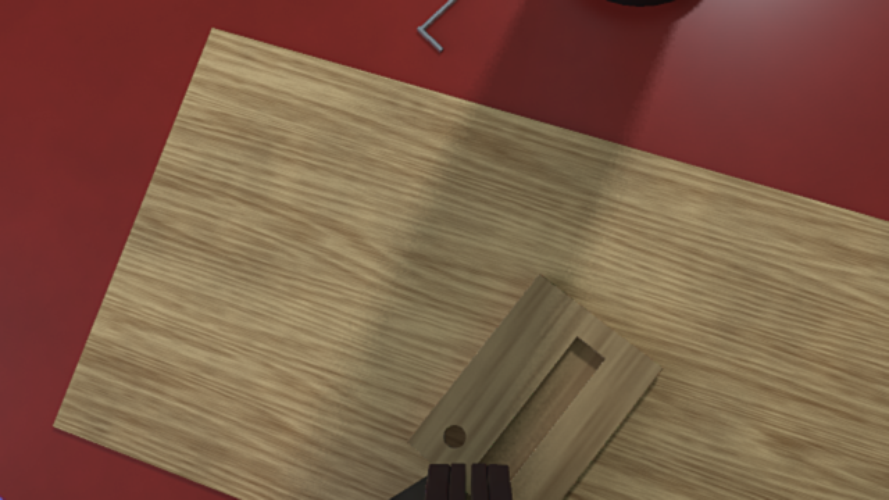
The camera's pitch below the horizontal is 78 degrees.
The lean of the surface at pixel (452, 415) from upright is 90 degrees.
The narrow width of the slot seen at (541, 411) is 16 millimeters.
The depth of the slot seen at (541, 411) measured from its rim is 7 millimeters.
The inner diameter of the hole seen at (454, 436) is 10 millimeters.
